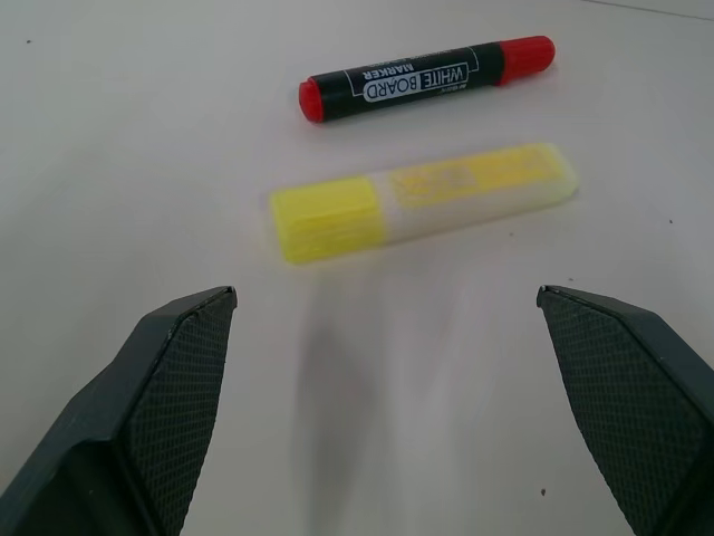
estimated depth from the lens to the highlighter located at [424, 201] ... 15.2 cm
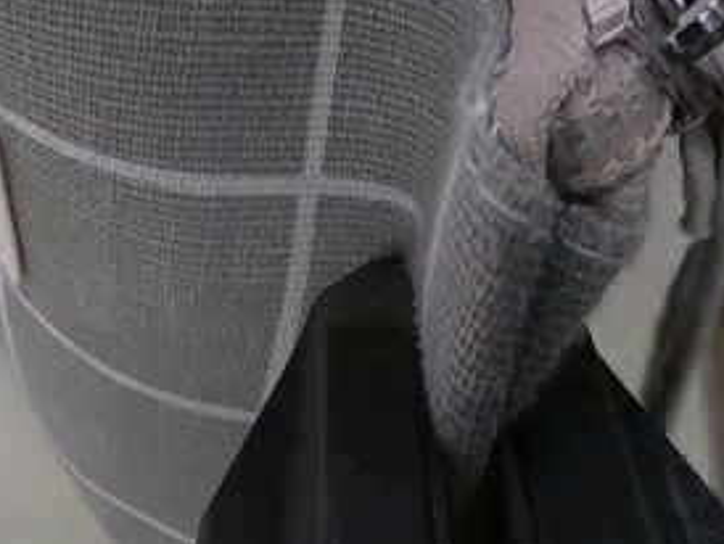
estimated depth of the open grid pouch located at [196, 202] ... 9.7 cm
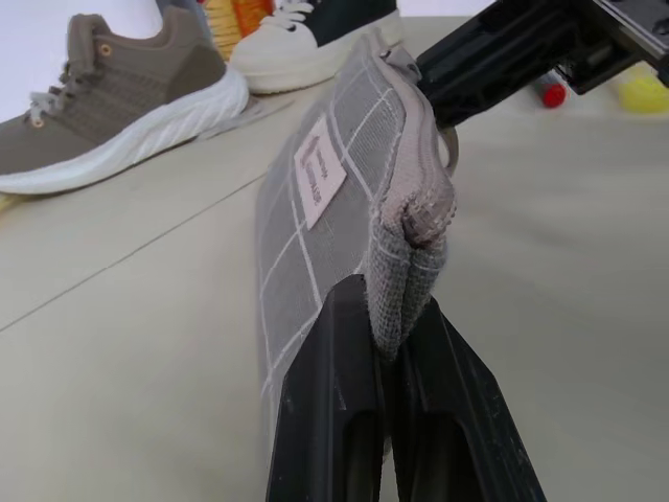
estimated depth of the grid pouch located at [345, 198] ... 13.5 cm
